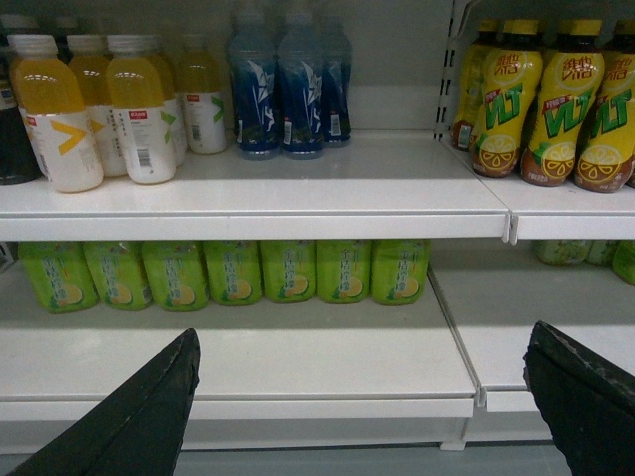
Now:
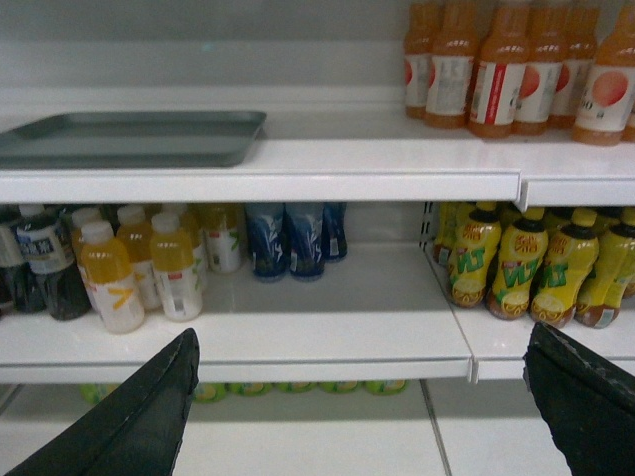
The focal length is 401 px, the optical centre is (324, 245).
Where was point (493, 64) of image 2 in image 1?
out of view
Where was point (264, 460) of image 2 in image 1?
[251, 367]
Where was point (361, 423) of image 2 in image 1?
[368, 332]
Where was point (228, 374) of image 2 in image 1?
[202, 230]
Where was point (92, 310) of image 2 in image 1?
[42, 177]
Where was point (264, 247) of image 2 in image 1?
[252, 109]
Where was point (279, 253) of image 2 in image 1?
[270, 121]
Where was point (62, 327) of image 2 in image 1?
[1, 190]
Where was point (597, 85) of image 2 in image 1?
out of view
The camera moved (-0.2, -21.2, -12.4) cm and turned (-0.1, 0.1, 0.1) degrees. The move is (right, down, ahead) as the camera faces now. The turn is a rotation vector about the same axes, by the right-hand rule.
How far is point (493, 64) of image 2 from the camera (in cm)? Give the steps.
In image 1: out of view, so can't triangulate
Depth by eye ~ 55.5 cm
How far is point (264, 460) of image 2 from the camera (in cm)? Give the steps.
In image 1: (251, 367)
Lens distortion: small
Corrected for the turn = (251, 367) rotated by (0.1, -0.1, -0.1) degrees = (251, 366)
Parallax in y = 366 - 460 = -94 px
Pixels from centre = 366 - 245 = 121 px
Depth = (focal length * move down - pixels from centre * move ahead) / parallax = (401 * (-21.2) - 121 * (-12.4)) / (-94) = (-8501.2 - (-1500.4)) / (-94) = -7000.8 / (-94) = 74.5 cm
